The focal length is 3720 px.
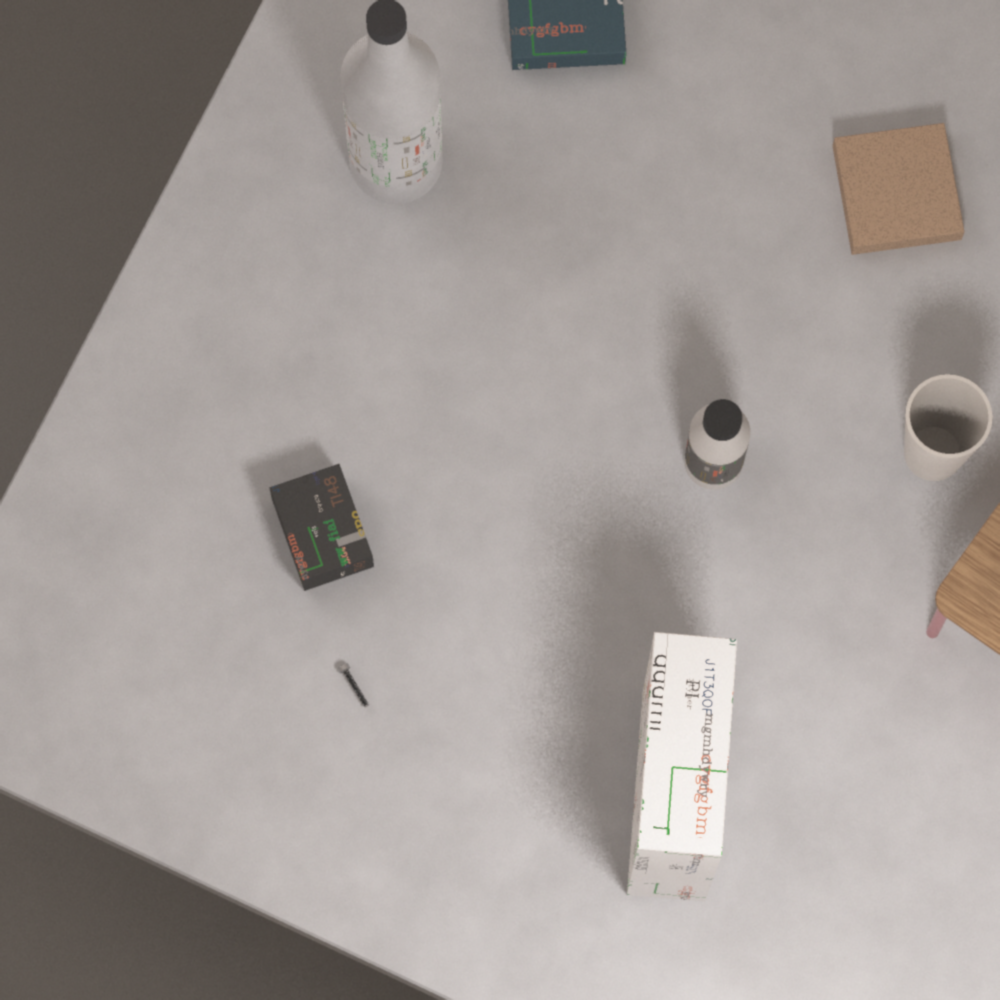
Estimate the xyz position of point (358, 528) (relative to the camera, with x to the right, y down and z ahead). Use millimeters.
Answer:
(-111, 22, 2907)

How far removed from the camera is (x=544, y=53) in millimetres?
3022

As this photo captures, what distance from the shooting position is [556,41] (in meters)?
3.025

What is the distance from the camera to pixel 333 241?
3008 millimetres

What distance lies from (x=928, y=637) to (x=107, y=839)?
0.661 meters

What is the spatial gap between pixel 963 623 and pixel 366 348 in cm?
54.0

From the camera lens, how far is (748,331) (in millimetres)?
2989

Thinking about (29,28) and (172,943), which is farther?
(29,28)

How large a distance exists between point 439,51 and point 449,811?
63.2 cm

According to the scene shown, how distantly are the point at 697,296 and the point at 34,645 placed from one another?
59.9cm

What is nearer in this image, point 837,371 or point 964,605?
point 964,605

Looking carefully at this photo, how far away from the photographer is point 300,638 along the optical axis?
292.2cm

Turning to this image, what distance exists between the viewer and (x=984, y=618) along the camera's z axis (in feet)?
9.142

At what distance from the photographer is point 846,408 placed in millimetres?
2973

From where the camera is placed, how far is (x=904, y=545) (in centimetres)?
294.4

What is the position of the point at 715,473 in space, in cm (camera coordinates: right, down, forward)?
(16.9, -2.1, 290.8)

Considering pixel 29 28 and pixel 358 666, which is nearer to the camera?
pixel 358 666
